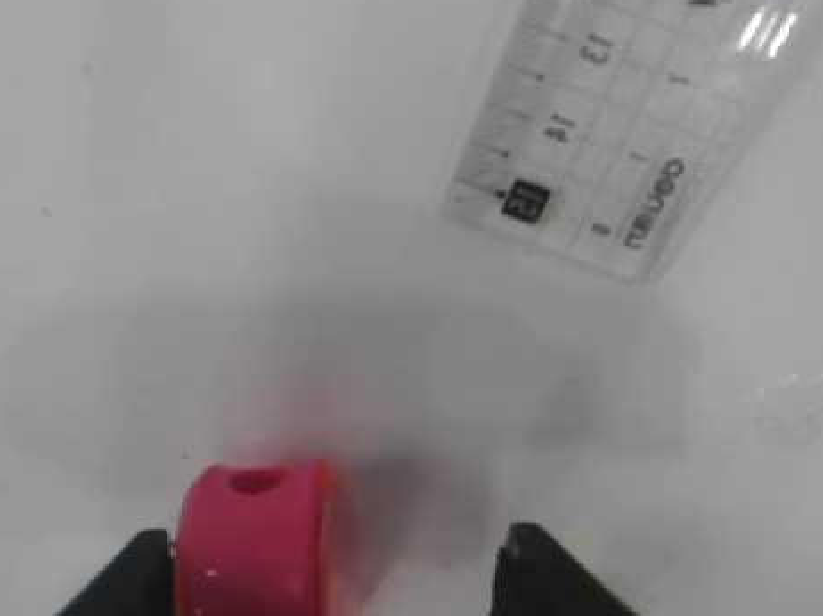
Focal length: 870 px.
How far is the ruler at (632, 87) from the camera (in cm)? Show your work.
Physical size: about 3.3 cm
Edges: (510, 37), (746, 134)
Size in pixels = sqrt((746 - 510)^2 + (134 - 37)^2) = 255 px
Distance from the camera = focal length * physical size / size in pixels = 870 * 3.3 / 255 = 11.3 cm
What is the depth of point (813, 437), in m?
0.126
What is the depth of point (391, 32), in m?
0.112
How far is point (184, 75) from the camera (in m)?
0.116
